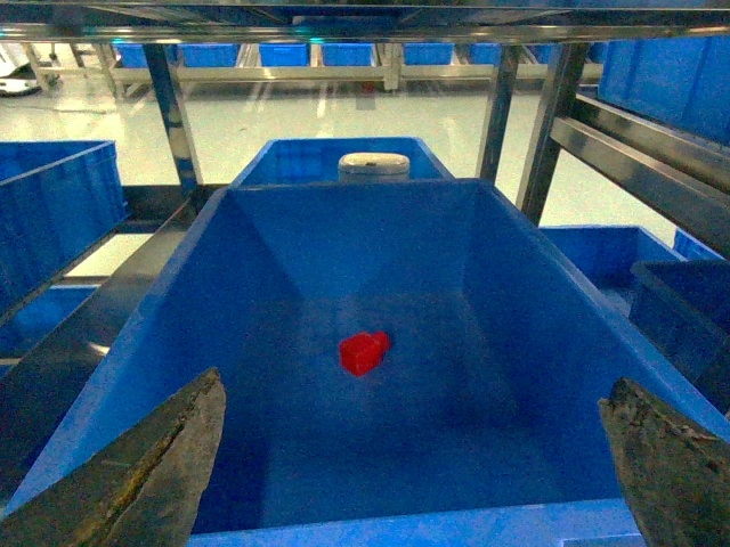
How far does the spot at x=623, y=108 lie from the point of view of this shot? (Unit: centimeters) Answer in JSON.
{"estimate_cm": 94.8}
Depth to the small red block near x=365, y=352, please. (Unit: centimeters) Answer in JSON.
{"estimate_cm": 51.9}
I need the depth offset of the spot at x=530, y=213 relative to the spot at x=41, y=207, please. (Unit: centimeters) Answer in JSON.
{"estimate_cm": 29.5}
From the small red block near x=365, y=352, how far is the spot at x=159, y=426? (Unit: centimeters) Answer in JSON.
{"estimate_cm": 44.5}
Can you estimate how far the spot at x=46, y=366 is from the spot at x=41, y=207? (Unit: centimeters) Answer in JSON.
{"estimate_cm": 36.3}
